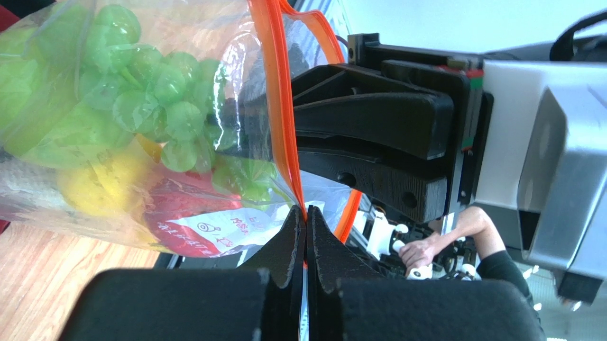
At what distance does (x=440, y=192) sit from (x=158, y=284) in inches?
4.72

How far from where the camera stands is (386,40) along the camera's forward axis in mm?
741

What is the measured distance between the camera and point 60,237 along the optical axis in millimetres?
290

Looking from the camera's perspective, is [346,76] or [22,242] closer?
[346,76]

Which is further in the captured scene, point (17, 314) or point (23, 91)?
point (17, 314)

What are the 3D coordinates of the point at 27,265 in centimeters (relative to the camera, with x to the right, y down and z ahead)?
(-24.9, 8.2, 27.1)

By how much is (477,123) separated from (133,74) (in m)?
0.146

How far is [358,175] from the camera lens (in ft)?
0.488

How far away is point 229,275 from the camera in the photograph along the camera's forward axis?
33 millimetres

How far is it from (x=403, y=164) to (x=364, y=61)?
75 millimetres

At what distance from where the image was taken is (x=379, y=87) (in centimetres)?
14.5

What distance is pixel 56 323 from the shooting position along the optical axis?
0.980 feet

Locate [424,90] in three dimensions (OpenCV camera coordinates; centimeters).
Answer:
(4.6, -3.3, 12.1)

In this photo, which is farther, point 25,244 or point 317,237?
point 25,244

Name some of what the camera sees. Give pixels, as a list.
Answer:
- white label (213, 228)
- zipper (276, 92)

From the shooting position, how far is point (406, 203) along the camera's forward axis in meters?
0.137

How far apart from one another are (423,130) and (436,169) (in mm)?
22

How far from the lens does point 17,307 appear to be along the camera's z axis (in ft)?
0.887
